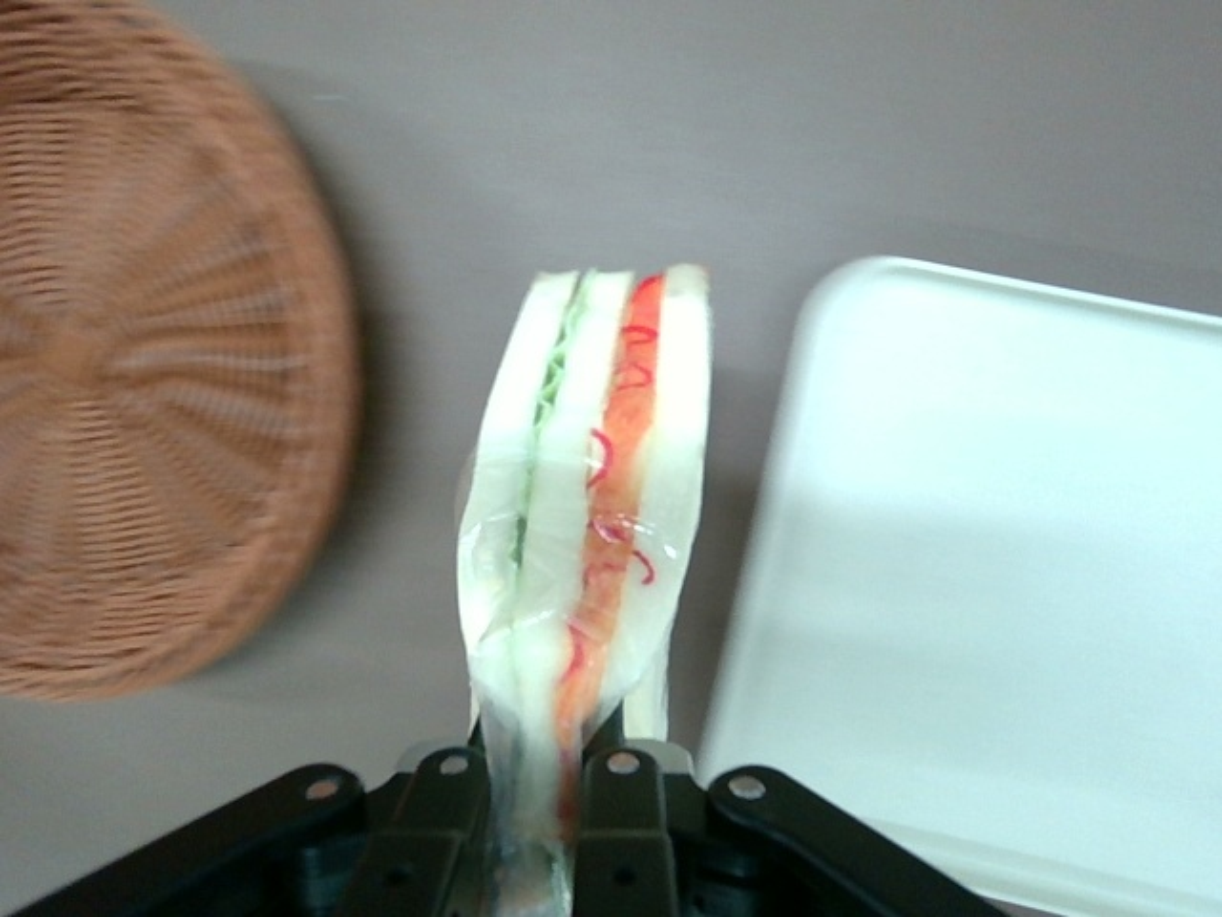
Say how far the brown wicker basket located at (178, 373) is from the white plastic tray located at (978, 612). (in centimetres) 36.9 cm
